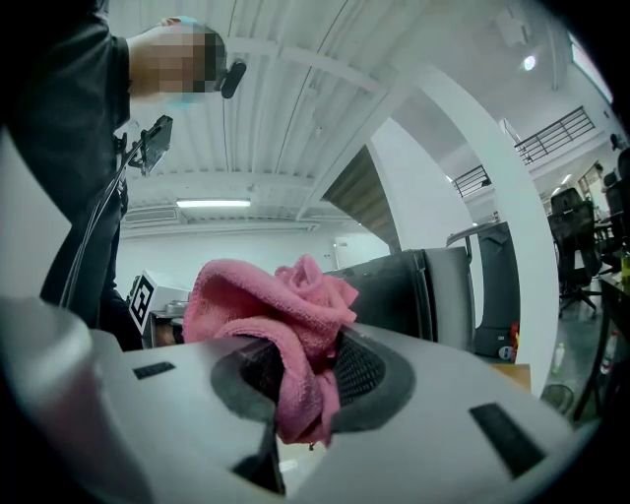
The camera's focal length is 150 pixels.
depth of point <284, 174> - 231 centimetres
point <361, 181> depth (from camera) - 232 centimetres
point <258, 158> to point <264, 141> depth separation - 27 centimetres
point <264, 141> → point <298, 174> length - 86 centimetres
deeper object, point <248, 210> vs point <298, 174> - Point <248, 210>
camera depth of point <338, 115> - 140 centimetres
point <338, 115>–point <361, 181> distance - 115 centimetres
